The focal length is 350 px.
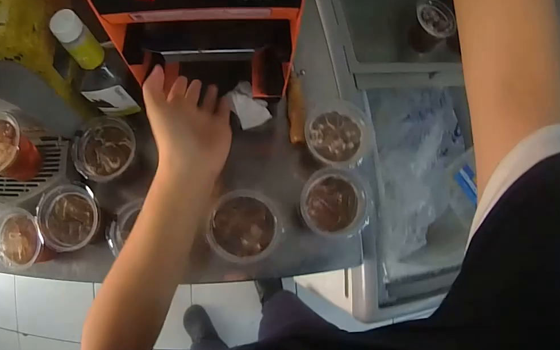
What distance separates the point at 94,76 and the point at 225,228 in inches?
9.65

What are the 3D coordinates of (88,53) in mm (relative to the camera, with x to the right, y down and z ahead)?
(-204, -128, 318)

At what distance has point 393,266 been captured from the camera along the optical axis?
604 mm

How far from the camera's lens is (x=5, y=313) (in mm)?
1130

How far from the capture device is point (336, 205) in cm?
45.3

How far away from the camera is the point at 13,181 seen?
1.387 feet

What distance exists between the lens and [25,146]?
0.37 metres

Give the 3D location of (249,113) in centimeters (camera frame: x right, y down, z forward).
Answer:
(-4.7, -9.3, 52.9)

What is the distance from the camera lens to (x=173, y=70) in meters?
0.51

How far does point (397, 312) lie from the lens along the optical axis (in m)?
0.56

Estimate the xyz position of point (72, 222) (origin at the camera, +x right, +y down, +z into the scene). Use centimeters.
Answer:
(-27.5, 7.4, 41.1)

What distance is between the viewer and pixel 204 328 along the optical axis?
3.927 feet

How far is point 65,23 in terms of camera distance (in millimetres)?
265
